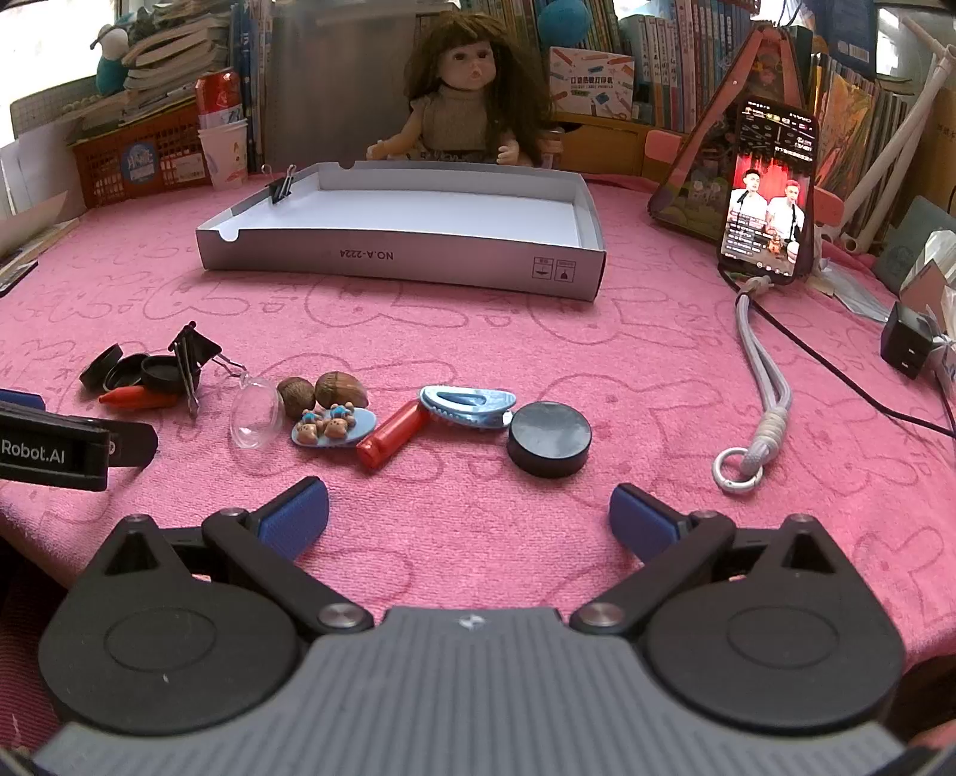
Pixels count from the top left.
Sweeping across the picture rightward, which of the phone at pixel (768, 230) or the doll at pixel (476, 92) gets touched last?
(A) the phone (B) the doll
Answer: A
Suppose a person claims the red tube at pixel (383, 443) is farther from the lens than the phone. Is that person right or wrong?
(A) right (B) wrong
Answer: B
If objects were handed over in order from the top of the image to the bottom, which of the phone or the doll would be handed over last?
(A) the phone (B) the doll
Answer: A
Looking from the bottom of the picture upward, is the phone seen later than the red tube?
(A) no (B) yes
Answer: B
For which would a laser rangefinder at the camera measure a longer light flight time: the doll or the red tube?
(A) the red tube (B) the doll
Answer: B
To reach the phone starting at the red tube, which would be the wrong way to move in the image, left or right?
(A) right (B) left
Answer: B
